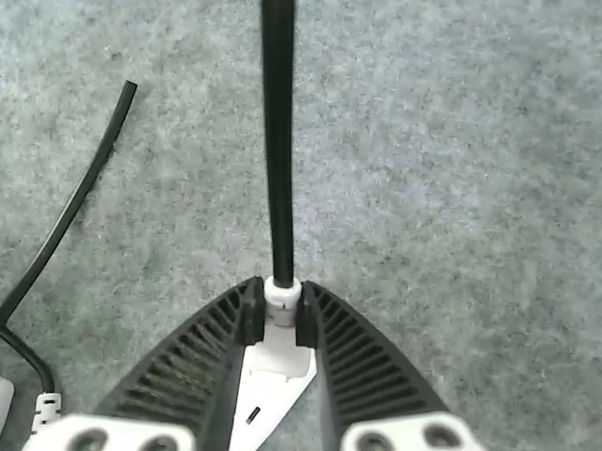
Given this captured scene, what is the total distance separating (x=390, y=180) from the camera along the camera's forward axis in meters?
0.181

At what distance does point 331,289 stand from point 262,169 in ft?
0.198

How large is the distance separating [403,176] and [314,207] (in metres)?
0.040

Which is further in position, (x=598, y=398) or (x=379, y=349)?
(x=598, y=398)

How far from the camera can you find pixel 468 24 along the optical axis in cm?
19.0

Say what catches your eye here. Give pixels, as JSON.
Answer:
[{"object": "white outlet socket", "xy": [274, 365]}]

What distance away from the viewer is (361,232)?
0.179m

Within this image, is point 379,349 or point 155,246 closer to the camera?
point 379,349

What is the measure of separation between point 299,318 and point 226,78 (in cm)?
12.5

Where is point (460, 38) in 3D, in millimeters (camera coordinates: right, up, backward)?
(72, 81, -189)

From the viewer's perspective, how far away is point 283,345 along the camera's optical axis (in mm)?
131

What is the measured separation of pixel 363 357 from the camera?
0.098 m

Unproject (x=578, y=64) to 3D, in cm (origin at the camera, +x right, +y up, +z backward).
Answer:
(12.0, 6.7, -18.2)

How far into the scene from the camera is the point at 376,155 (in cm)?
18.3

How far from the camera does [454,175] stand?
17.9 cm

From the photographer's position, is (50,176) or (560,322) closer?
(560,322)

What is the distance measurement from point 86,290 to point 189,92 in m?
0.102

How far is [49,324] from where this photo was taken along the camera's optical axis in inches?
7.63
